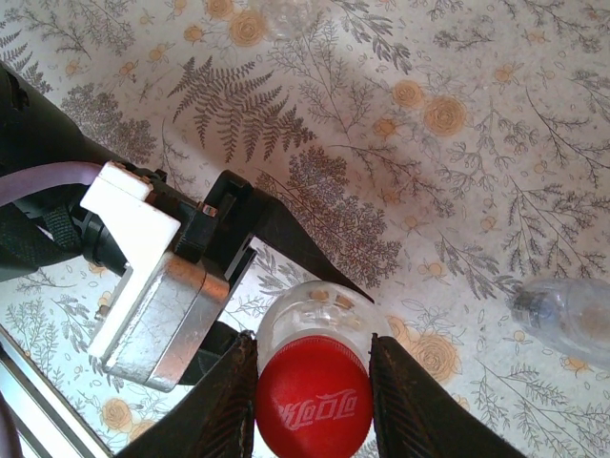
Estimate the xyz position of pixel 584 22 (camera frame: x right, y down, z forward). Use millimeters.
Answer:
(258, -195, 341)

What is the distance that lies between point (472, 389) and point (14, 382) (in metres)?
0.424

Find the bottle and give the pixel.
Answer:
(315, 311)

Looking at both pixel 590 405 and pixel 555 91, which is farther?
pixel 555 91

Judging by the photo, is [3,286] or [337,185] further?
[3,286]

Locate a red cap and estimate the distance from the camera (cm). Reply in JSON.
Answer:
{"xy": [313, 406], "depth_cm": 8.2}

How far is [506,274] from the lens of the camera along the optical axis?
322 mm

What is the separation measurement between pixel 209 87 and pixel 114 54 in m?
0.113

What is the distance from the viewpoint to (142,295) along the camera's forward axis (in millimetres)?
113

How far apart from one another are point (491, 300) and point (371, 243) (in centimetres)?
11.4

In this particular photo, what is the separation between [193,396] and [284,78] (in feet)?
1.149

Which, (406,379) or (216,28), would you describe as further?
(216,28)

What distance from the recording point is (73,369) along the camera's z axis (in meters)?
0.352

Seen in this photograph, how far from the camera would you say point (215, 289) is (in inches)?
4.70

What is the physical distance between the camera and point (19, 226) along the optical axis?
14.7cm

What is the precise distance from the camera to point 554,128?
333mm

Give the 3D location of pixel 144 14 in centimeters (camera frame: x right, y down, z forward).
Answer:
(-17.2, -23.1, 38.9)

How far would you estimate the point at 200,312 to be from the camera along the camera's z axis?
0.117 meters

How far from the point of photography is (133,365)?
0.113 metres
